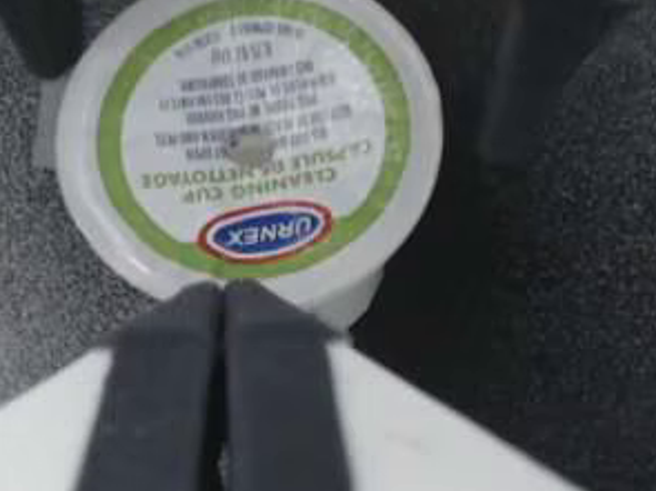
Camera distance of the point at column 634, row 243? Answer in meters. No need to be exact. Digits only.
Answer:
0.22
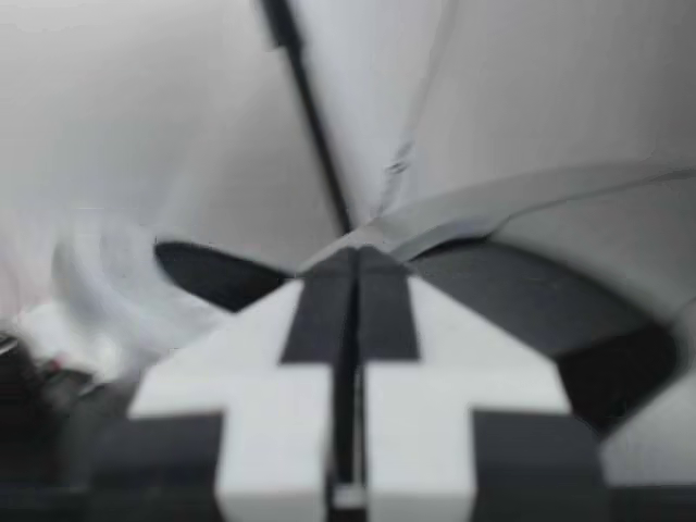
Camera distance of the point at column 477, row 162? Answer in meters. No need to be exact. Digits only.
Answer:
0.59
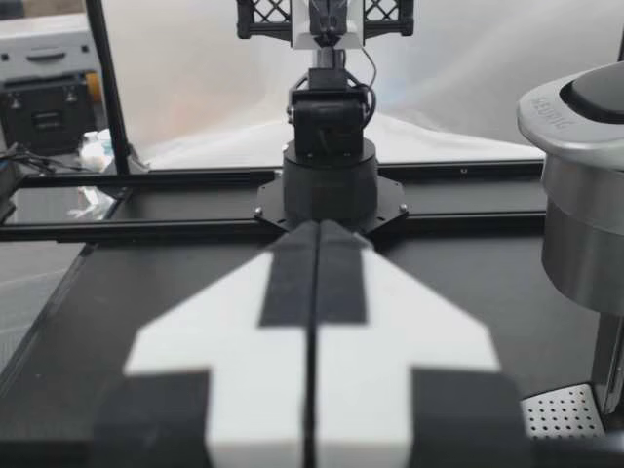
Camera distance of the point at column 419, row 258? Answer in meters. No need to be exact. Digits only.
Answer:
0.76
